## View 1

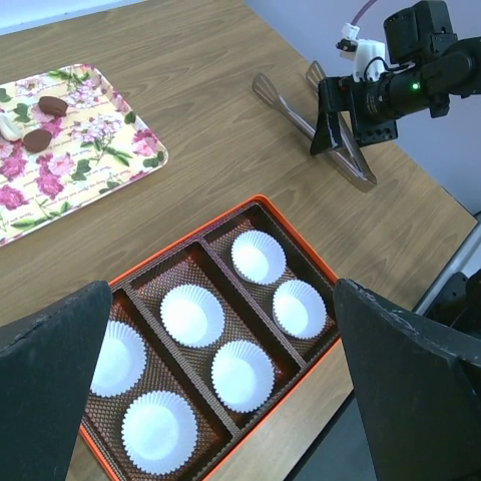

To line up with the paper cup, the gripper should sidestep left.
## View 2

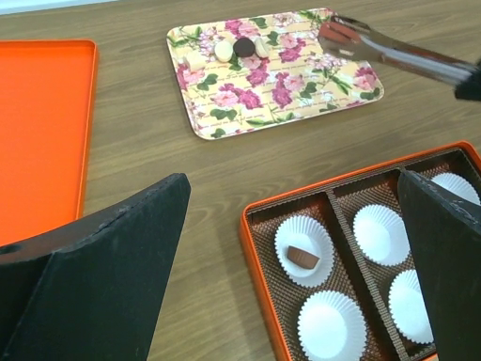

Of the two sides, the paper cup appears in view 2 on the right.
